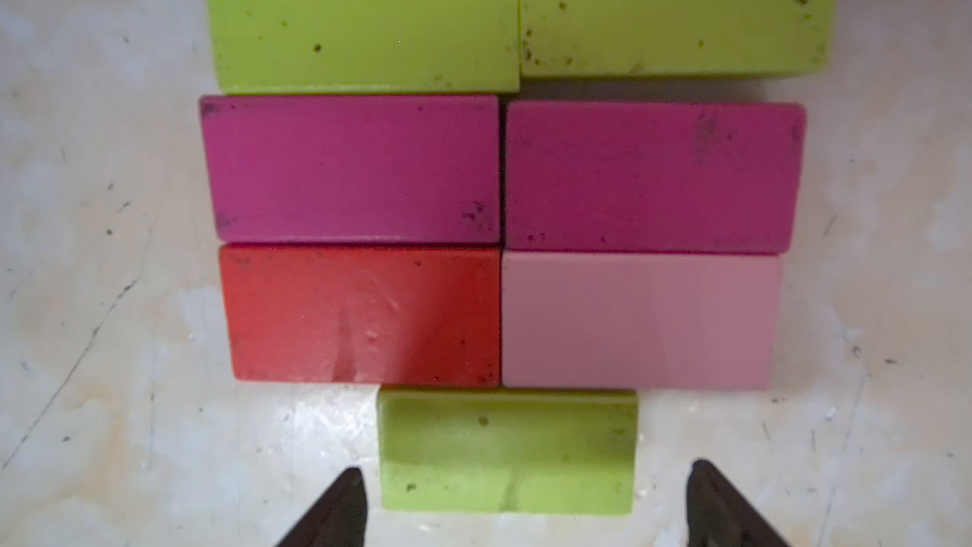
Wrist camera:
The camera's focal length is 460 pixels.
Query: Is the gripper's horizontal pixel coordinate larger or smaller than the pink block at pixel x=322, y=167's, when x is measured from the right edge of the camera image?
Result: Smaller
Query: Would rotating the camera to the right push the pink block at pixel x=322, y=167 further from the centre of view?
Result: Yes
